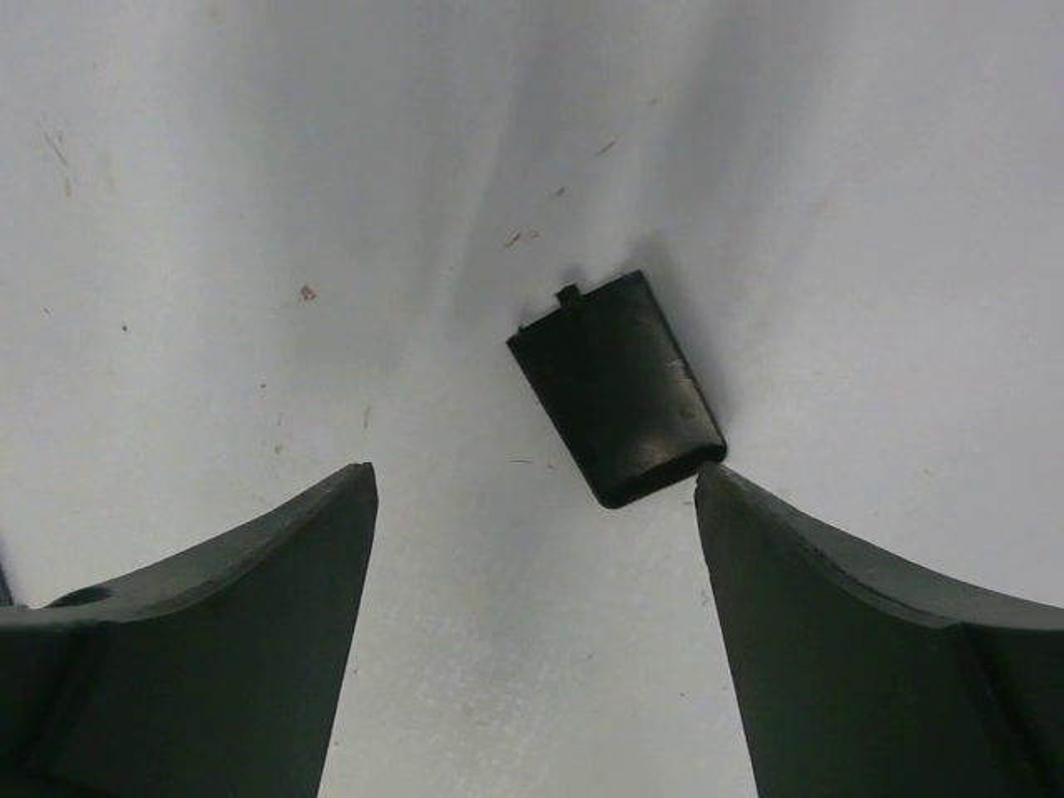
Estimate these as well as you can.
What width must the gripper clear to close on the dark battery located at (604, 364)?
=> About 1.5in across.
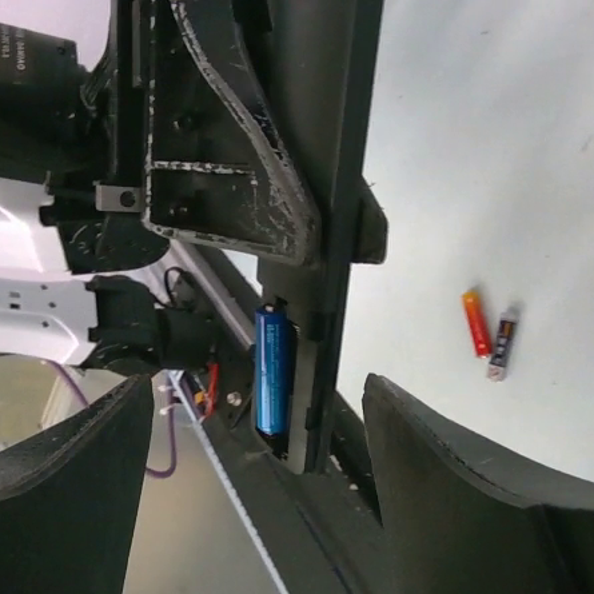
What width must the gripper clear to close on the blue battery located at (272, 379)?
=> About 0.5in across.
